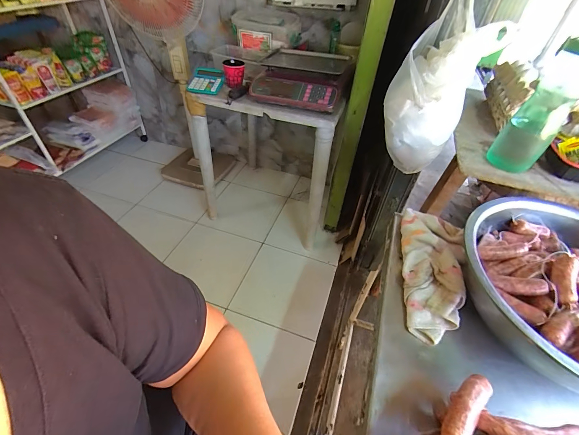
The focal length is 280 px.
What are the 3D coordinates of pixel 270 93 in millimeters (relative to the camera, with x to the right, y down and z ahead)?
(-66, -430, 978)

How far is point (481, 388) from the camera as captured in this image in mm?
342

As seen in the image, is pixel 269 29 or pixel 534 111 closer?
pixel 534 111

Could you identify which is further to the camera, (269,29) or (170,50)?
(170,50)

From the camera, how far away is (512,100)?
2.219ft

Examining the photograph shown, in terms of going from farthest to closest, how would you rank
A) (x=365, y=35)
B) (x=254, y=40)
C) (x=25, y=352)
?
1. (x=254, y=40)
2. (x=365, y=35)
3. (x=25, y=352)

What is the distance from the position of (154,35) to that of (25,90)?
0.656 metres

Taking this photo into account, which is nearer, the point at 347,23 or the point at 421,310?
the point at 421,310

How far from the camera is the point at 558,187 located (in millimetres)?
592

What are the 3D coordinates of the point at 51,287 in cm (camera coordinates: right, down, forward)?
(-12.9, 3.8, 15.4)

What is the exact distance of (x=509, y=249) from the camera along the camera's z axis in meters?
0.505

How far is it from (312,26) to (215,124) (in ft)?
2.497

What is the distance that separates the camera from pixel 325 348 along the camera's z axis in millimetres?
1128

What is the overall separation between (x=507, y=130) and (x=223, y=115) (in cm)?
138.3

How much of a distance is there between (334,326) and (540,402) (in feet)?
2.539

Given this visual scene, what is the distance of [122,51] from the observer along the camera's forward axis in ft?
5.275

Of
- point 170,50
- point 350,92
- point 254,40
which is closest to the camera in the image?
point 350,92

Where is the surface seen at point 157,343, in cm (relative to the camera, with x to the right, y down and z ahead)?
(-11.0, 10.5, 23.5)

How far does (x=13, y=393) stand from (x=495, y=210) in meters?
0.703

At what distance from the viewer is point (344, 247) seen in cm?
139.5

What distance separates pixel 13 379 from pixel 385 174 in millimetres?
1037

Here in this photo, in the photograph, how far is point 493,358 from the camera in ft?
1.568

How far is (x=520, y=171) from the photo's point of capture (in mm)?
619
